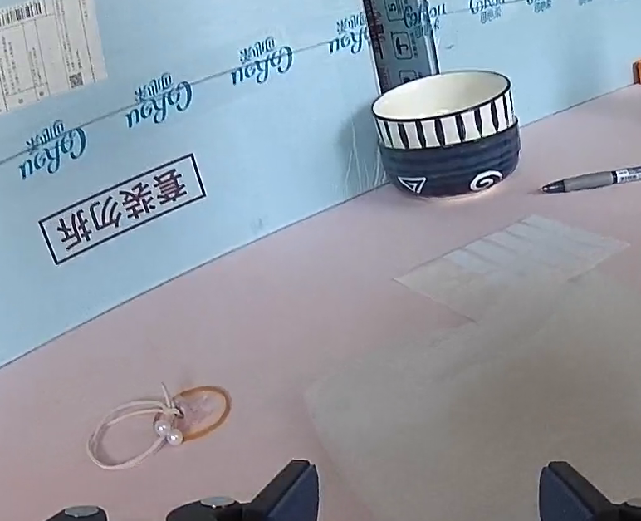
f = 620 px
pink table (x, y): (36, 479)
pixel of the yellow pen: Can't see any yellow pen
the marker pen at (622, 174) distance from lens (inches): 17.1
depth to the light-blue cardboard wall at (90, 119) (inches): 17.0
